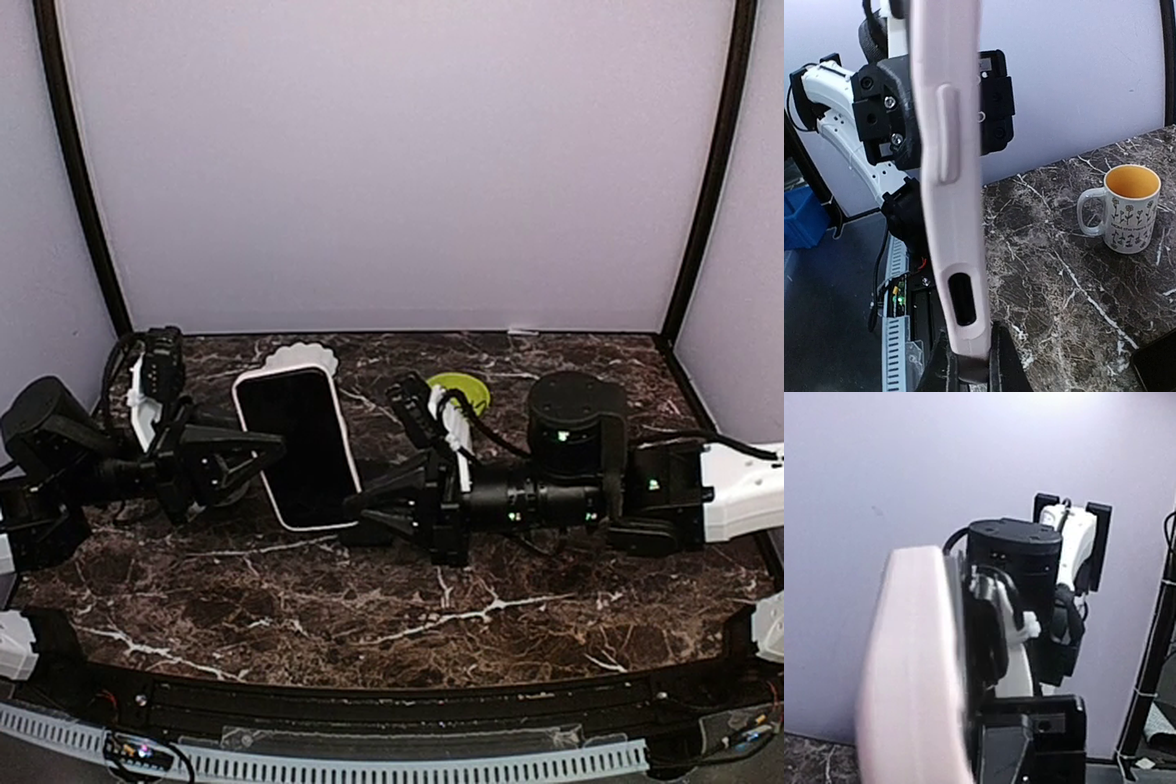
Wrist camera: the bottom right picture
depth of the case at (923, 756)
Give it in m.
0.054 m.
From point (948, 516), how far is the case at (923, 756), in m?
0.730 m.
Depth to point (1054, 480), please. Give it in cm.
76.0 cm.
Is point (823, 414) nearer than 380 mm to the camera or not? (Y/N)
N.
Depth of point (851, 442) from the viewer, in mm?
745 mm.
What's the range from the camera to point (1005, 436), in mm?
747 mm.
